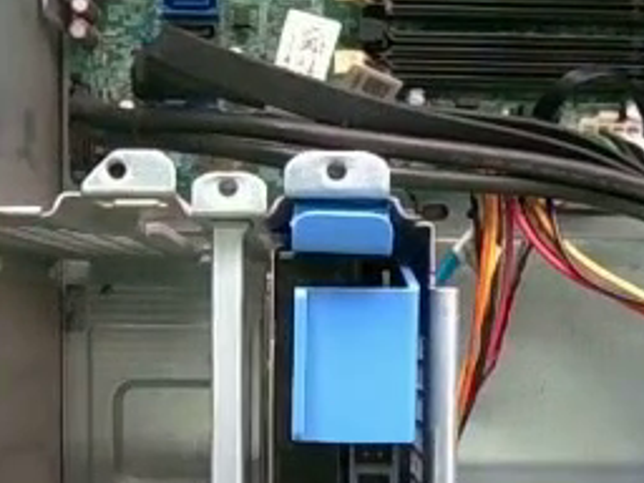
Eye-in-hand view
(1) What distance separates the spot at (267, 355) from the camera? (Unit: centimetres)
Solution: Its depth is about 17.1 cm.
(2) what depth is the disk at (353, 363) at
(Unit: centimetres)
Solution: The depth is 16.6 cm.
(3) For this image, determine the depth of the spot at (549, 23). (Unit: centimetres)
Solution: Estimated at 31.2 cm.
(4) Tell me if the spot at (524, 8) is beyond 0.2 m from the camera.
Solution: yes
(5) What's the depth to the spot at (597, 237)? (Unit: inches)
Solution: 12.8 in or so.
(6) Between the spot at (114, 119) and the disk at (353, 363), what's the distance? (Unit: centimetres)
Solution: It comes to 12.8 cm.
